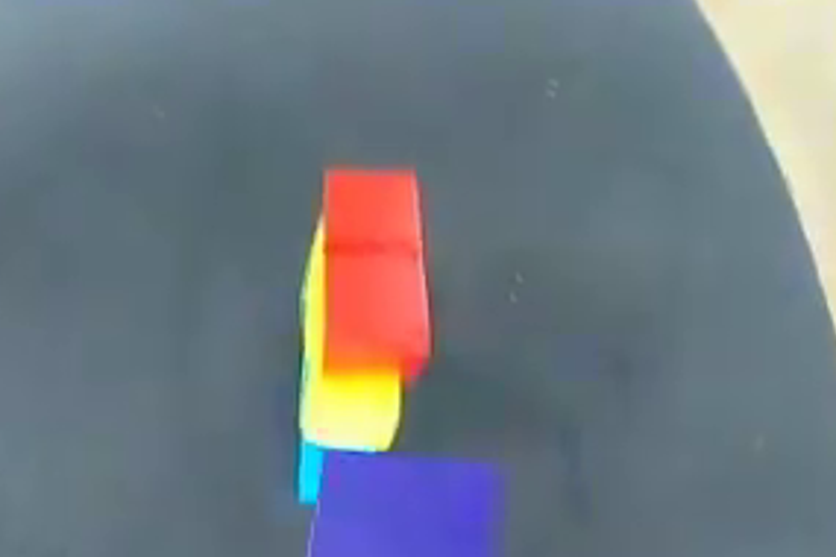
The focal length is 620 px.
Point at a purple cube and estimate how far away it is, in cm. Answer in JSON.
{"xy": [397, 543], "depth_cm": 9.6}
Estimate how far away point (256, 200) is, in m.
0.330
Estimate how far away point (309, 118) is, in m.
0.360
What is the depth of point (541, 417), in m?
0.302
